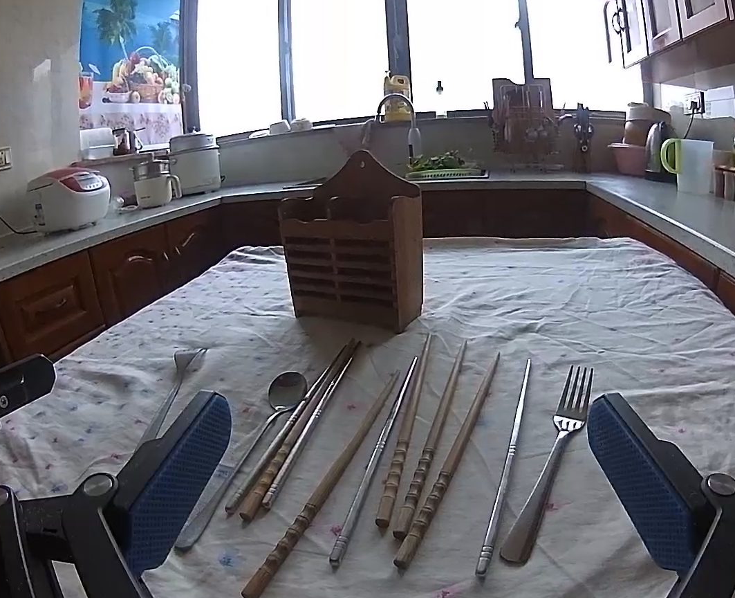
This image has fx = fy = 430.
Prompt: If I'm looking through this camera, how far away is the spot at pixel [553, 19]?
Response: The camera is 65.4 inches from the spot at pixel [553, 19].

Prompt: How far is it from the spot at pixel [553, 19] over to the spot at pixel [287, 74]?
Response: ~58.1 inches

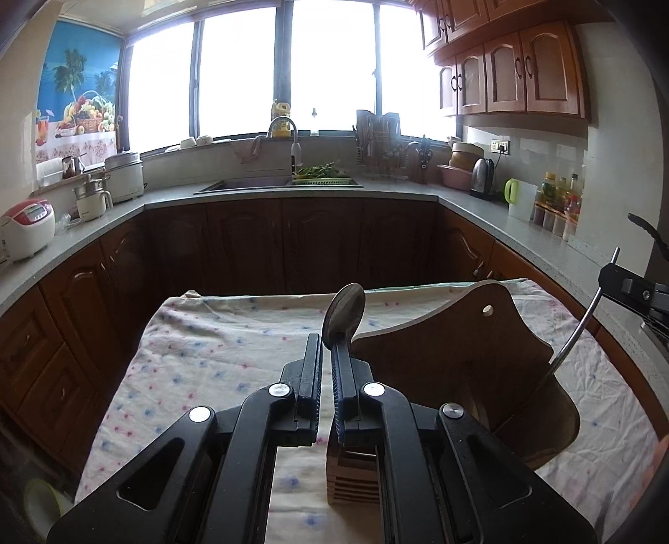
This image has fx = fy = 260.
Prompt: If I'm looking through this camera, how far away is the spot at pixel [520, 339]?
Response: The camera is 4.5 inches from the spot at pixel [520, 339].

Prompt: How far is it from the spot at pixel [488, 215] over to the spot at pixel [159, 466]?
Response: ~41.0 inches

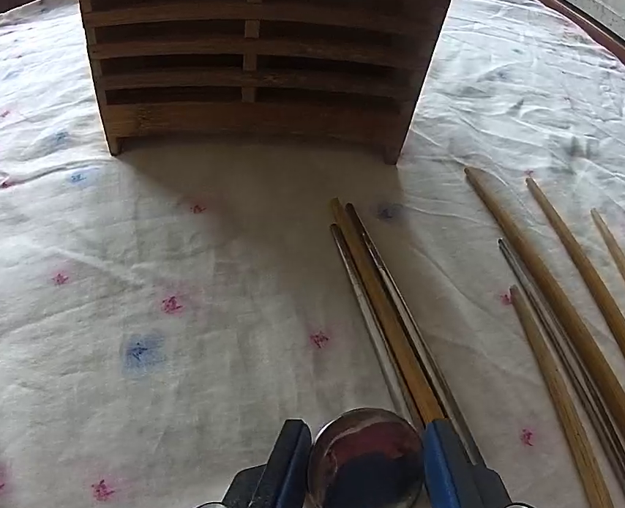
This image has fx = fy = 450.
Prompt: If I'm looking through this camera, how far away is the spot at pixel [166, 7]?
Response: The camera is 5.8 inches from the spot at pixel [166, 7].

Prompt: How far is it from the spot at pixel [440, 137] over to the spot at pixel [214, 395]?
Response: ~6.9 inches

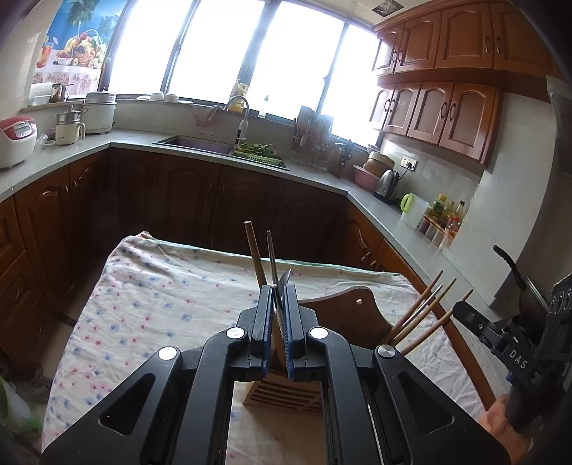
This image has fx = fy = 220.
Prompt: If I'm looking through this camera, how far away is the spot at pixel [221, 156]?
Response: The camera is 42.1 inches from the spot at pixel [221, 156].

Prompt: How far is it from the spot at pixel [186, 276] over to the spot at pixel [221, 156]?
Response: ~33.4 inches

